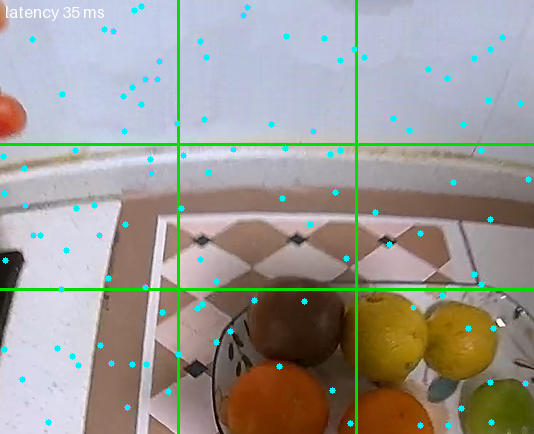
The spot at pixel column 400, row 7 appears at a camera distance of 0.297 meters.
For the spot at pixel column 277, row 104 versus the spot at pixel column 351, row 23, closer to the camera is the spot at pixel column 351, row 23.
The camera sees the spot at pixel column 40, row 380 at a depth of 0.297 meters.
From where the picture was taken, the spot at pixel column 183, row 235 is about 0.390 meters away.
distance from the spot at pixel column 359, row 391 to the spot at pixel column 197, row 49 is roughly 0.279 meters
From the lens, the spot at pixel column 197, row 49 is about 0.324 meters away.
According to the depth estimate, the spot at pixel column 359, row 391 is 0.296 meters from the camera.
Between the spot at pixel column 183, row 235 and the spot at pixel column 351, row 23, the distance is 0.228 meters.
